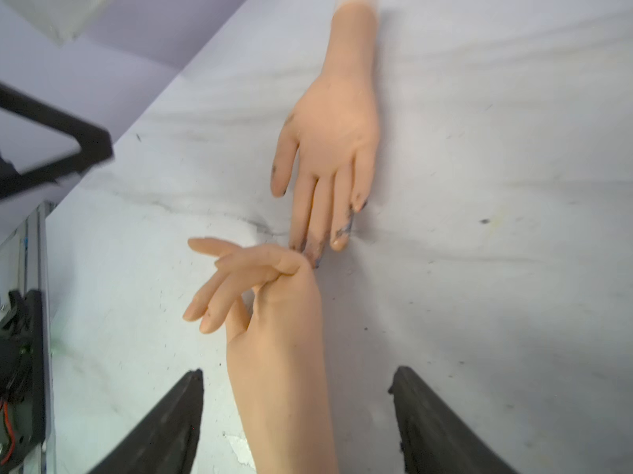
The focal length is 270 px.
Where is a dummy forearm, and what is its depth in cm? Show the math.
Position in the image: (354, 20)
Edges: (330, 33), (375, 39)
Apparent size = sqrt((375 - 330)**2 + (39 - 33)**2) = 45 px
Physical size ~ 4.3 cm
Depth = focal length * physical size / apparent size = 270 * 4.3 / 45 = 25.8 cm
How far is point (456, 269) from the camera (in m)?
0.17
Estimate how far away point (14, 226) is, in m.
0.51
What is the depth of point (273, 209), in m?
0.25
